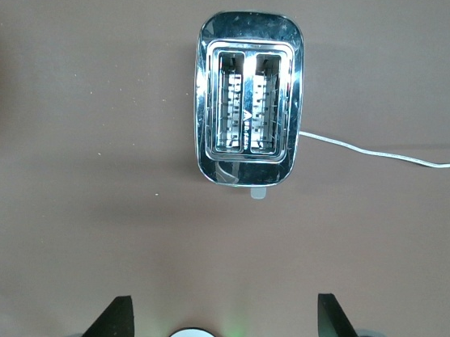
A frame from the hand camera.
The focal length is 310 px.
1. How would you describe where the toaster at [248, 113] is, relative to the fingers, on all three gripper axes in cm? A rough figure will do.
Should be 2 centimetres right, 13 centimetres up and 30 centimetres forward.
